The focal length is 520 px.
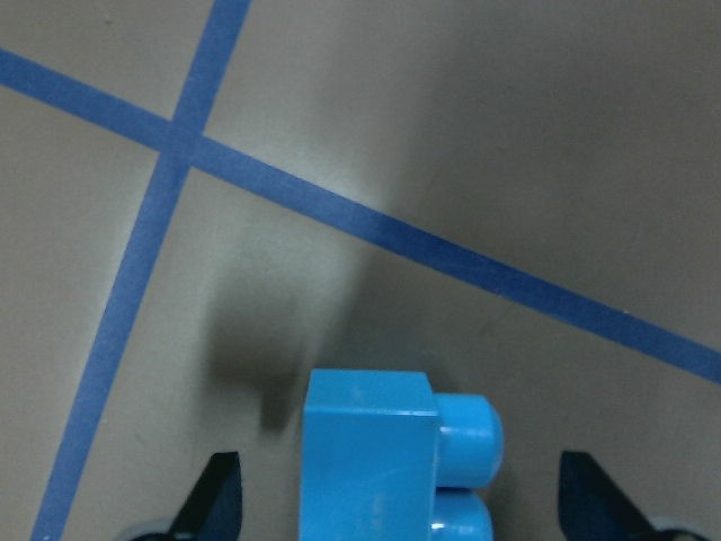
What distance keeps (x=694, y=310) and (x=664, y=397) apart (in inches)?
1.18

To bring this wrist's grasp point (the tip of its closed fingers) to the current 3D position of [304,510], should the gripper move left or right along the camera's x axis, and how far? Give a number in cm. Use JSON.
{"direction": "left", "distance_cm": 2.8}

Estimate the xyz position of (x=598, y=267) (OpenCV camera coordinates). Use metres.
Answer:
(0.074, -0.002, 0.163)

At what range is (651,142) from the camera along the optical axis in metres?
0.157

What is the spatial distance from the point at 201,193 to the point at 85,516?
0.381 feet

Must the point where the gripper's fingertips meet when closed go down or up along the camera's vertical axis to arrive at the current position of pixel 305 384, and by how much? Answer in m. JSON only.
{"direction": "up", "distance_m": 0.021}

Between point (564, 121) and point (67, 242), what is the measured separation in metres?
0.154

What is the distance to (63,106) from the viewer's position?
0.152 m

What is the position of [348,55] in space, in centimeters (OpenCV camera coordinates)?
(-0.4, -6.3, 15.1)

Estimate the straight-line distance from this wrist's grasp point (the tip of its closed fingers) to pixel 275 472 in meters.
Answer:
0.044

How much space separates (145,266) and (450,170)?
0.319ft

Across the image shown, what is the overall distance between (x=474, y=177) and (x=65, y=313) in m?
0.133

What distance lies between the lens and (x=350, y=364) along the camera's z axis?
16.7 centimetres

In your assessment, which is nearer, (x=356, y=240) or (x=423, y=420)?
(x=423, y=420)

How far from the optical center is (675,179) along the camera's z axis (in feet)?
0.521

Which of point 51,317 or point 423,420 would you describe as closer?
point 423,420

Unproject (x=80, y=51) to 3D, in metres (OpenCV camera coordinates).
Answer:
(-0.082, -0.064, 0.150)

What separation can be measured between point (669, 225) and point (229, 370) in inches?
5.71

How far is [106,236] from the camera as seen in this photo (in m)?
0.159

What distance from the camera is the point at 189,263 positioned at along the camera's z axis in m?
0.161

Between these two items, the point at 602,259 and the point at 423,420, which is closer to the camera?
the point at 423,420

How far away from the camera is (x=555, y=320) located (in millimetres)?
166

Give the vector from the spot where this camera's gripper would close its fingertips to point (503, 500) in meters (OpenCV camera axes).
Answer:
(0.035, 0.020, 0.017)

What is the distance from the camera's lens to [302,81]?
152 millimetres

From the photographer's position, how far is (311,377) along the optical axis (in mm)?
156
